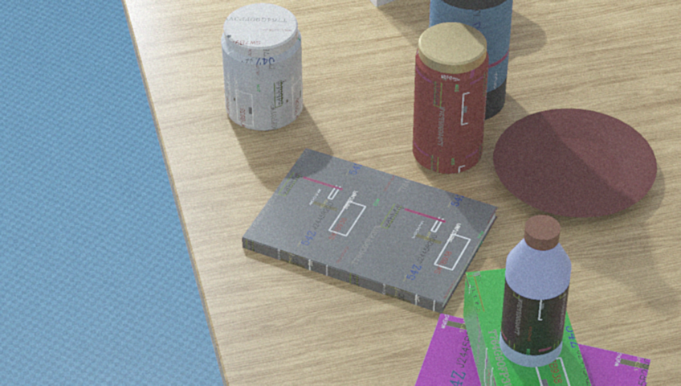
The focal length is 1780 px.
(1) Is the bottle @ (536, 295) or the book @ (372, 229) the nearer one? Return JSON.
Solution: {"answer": "bottle"}
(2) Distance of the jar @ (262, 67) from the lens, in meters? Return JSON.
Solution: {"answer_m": 1.88}
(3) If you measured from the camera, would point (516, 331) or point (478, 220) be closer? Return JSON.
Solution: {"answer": "point (516, 331)"}
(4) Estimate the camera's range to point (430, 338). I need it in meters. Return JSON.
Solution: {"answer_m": 1.72}
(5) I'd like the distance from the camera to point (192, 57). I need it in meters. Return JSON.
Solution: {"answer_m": 2.04}
